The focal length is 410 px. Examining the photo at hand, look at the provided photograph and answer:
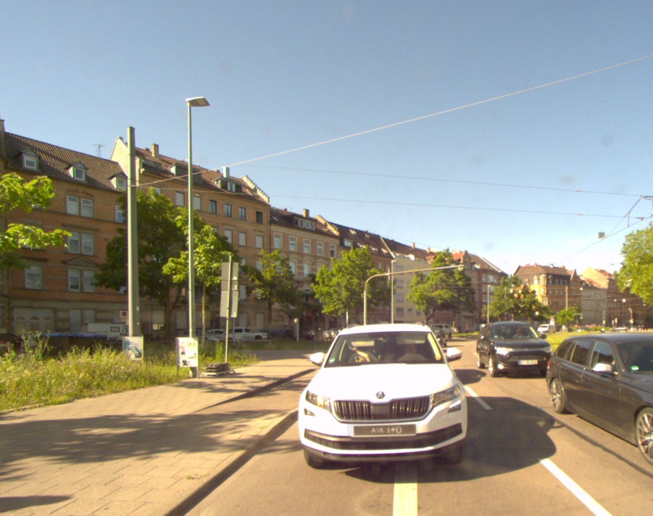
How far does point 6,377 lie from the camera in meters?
9.94

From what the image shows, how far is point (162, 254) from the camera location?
31.9 meters

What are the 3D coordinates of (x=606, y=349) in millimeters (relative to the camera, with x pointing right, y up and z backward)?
(3924, -1228, -4982)

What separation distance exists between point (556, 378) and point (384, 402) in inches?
166

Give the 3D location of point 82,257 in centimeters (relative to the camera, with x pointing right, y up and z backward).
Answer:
(-2257, -55, -4519)

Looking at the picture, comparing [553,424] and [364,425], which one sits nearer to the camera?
[364,425]

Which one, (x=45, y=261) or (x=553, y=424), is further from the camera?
(x=45, y=261)

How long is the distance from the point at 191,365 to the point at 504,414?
9475 millimetres

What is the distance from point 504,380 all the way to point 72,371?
1120 centimetres

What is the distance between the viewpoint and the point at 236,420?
7592mm

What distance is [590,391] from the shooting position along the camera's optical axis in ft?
15.7

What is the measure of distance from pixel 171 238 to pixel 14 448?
27.8 metres

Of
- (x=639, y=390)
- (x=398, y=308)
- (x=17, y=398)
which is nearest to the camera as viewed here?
(x=639, y=390)

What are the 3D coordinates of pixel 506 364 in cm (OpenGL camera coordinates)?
(512, -291, -1047)

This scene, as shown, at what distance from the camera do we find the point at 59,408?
340 inches

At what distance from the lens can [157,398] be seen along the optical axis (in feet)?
32.8

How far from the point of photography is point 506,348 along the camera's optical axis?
10711 millimetres

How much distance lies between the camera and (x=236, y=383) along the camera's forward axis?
501 inches

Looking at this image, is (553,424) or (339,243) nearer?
(553,424)

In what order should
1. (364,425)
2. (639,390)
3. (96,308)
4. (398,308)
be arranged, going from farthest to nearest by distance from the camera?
(398,308)
(96,308)
(639,390)
(364,425)

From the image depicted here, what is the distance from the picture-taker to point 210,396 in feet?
33.5

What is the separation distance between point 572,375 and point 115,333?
43340 millimetres

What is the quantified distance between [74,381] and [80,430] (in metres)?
3.62
